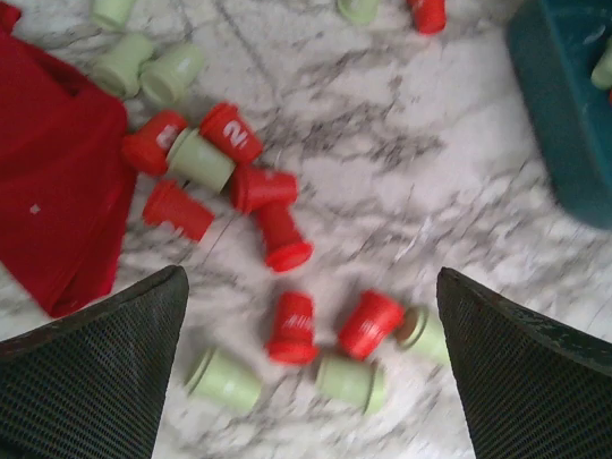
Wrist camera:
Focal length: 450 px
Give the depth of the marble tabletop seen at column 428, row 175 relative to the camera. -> Around 36.1 cm
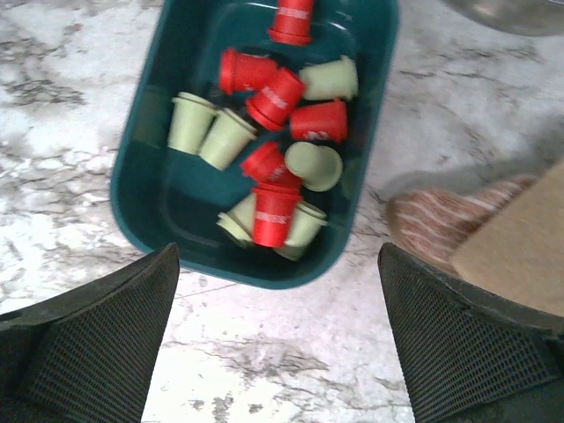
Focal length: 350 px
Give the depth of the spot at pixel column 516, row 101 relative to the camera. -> Around 30.6 cm
